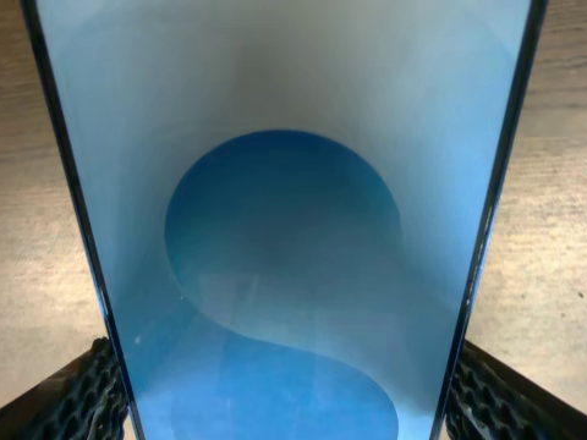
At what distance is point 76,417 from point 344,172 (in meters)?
0.07

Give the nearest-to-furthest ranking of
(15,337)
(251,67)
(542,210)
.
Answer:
(251,67) → (542,210) → (15,337)

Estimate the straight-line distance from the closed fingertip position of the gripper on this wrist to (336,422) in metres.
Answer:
0.02

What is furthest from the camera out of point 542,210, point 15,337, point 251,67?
point 15,337

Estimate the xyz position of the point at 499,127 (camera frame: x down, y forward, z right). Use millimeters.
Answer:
(-17, 72, 37)

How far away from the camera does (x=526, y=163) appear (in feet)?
0.59

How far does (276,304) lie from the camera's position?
0.282 ft

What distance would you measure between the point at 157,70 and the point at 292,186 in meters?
0.03

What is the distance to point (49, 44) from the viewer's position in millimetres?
66

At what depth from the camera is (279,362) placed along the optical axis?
92 millimetres

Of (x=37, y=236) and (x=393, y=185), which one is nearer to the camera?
(x=393, y=185)

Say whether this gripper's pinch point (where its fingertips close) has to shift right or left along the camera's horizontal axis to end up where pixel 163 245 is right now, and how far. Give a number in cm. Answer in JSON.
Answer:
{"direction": "left", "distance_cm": 2.5}

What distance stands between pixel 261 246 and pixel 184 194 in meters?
0.02

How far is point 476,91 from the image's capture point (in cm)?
6.9

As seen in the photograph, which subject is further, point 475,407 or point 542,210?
point 542,210

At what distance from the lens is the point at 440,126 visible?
0.236ft

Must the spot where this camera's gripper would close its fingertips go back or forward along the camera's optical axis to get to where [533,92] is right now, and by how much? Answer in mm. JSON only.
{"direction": "forward", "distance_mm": 69}

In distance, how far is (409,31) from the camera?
67 mm

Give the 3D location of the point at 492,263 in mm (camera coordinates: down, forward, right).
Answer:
(23, 209, 105)

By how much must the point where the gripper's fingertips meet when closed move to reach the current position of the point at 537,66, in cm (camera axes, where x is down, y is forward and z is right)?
(-9.6, 6.4, 10.0)

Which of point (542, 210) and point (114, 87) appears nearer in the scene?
point (114, 87)

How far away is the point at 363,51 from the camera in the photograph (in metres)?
0.07

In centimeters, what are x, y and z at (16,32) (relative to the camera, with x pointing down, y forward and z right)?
(-7.6, 15.8, -11.2)

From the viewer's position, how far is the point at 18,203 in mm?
200
